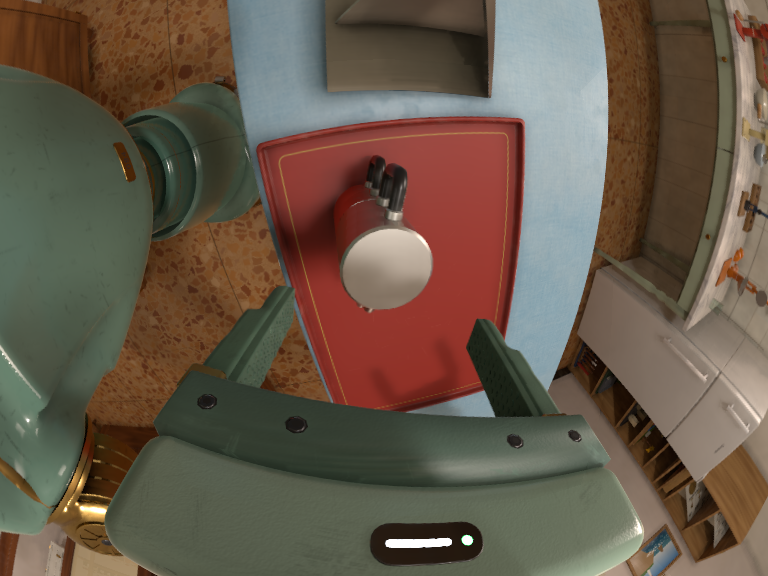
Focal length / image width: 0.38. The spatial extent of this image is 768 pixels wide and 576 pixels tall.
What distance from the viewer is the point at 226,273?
1.16 meters

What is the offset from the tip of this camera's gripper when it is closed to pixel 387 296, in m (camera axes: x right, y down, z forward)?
(0.002, -0.011, 0.064)

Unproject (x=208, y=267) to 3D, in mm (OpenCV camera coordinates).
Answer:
(-777, -91, 1127)

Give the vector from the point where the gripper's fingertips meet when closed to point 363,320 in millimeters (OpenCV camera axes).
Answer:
(-30, 30, 263)

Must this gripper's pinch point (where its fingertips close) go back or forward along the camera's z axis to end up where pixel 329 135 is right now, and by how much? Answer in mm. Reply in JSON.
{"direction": "forward", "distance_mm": 129}

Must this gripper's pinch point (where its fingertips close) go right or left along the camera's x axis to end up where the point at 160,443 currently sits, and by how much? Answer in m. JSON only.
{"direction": "left", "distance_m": 0.043}

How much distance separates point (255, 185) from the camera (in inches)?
30.62

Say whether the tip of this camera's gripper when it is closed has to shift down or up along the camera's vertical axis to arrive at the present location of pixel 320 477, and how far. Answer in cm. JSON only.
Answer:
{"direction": "down", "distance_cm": 1.8}

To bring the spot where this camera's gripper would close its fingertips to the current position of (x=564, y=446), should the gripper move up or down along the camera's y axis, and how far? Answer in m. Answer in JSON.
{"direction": "down", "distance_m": 0.023}

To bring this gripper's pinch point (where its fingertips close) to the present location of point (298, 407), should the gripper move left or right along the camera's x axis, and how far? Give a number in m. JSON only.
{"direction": "left", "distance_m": 0.019}

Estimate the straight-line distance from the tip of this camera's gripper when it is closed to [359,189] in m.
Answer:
0.19

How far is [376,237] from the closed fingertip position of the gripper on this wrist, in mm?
63

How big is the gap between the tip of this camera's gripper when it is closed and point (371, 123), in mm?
225

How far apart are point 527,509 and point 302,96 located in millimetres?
350

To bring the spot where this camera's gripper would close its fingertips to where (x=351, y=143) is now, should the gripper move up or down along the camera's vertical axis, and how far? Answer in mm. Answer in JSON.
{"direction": "up", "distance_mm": 175}

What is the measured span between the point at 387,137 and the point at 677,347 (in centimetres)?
169.9

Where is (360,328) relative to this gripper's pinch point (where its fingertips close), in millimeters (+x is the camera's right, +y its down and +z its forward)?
(-35, 42, 270)

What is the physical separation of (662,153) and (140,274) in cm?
252.7

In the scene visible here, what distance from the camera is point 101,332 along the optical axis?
19.2 centimetres

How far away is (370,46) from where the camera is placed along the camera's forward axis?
237 millimetres
